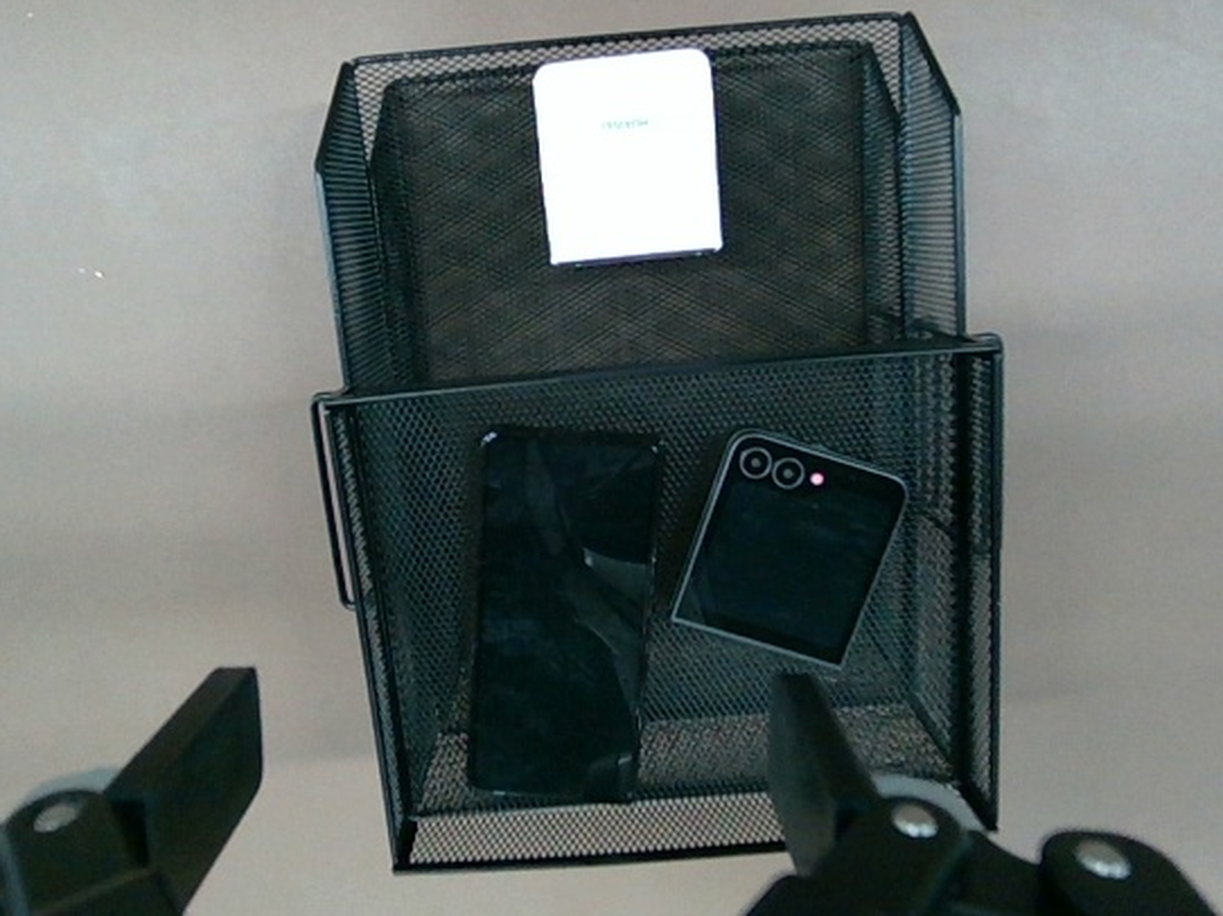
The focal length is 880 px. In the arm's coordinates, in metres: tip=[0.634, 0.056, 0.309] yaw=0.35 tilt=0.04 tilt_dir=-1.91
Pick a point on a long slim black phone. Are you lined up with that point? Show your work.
Long slim black phone: at (567, 497)
Where the gripper would land: (560, 463)
Gap right in the image ~ 0.002 m
Gap up in the image ~ -0.014 m
Image right, in the arm's axes = (cos(yaw), sin(yaw)) = (cos(0.35), sin(0.35)) = (0.939, 0.343)
Image up, in the arm's axes = (-sin(yaw), cos(yaw)) = (-0.343, 0.939)
Move = gap right * image right + gap up * image up = 0.002 * (0.939, 0.343) + (-0.014) * (-0.343, 0.939) = (0.007, -0.012) m
New position = tip + move = (0.634, 0.056) + (0.007, -0.012) = (0.641, 0.044) m
Distance to move = sqrt(0.007**2 + (-0.012)**2) = 0.014 m
Lined up (within 0.02 m)? 0.014 < 0.02, so yes
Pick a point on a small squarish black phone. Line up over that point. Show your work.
Small squarish black phone: at (797, 522)
Where the gripper would land: (560, 463)
Gap right in the image ~ 0.091 m
Gap up in the image ~ -0.022 m
Image right, in the arm's axes = (cos(yaw), sin(yaw)) = (cos(0.35), sin(0.35)) = (0.939, 0.343)
Image up, in the arm's axes = (-sin(yaw), cos(yaw)) = (-0.343, 0.939)
Move = gap right * image right + gap up * image up = 0.091 * (0.939, 0.343) + (-0.022) * (-0.343, 0.939) = (0.093, 0.011) m
New position = tip + move = (0.634, 0.056) + (0.093, 0.011) = (0.727, 0.067) m
Distance to move = sqrt(0.093**2 + 0.011**2) = 0.094 m
Already lined up (within 0.02 m)? 0.094 >= 0.02, so no
